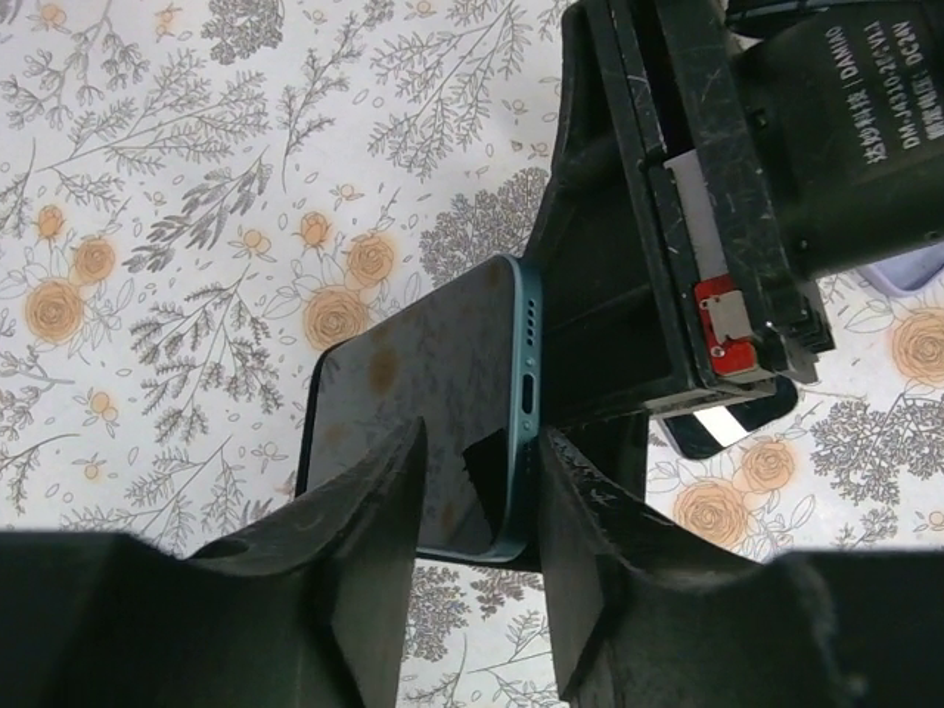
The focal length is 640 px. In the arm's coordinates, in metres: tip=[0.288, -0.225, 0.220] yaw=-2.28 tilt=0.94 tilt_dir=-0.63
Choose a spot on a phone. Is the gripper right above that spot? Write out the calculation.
Phone: at (419, 369)
Where the gripper would land: (515, 417)
Error right in the picture ≈ -0.018 m
Error up in the picture ≈ 0.018 m
Picture right, in the arm's axes = (cos(yaw), sin(yaw)) = (cos(-2.28), sin(-2.28)) = (-0.651, -0.759)
Picture up, in the arm's axes = (-sin(yaw), cos(yaw)) = (0.759, -0.651)
Move = error right × picture right + error up × picture up = -0.018 × (-0.651, -0.759) + 0.018 × (0.759, -0.651) = (0.025, 0.002) m
New position = tip + move = (0.288, -0.225) + (0.025, 0.002) = (0.313, -0.223) m
Distance to move = √(0.025² + 0.002²) = 0.025 m
Lined up (within 0.02 m)? 0.025 ≥ 0.02, so no
